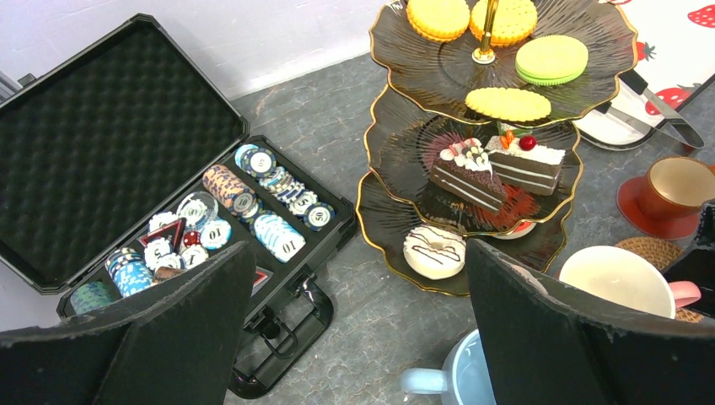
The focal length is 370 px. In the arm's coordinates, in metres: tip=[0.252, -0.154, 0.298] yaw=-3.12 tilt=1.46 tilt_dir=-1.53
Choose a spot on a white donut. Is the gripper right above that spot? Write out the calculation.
White donut: pixel (434, 251)
Where the gripper would land: (406, 365)
Error right in the image ≈ 0.042 m
Error up in the image ≈ 0.104 m
Image right, in the arm's axes = (cos(yaw), sin(yaw)) = (cos(-3.12), sin(-3.12)) = (-1.000, -0.022)
Image up, in the arm's axes = (-sin(yaw), cos(yaw)) = (0.022, -1.000)
Move = error right · image right + error up · image up = 0.042 · (-1.000, -0.022) + 0.104 · (0.022, -1.000) = (-0.040, -0.105) m
New position = tip + move = (0.252, -0.154) + (-0.040, -0.105) = (0.212, -0.259) m
Length of the move = √((-0.040)² + (-0.105)²) = 0.112 m
Lined up (within 0.02 m)? 0.112 ≥ 0.02, so no
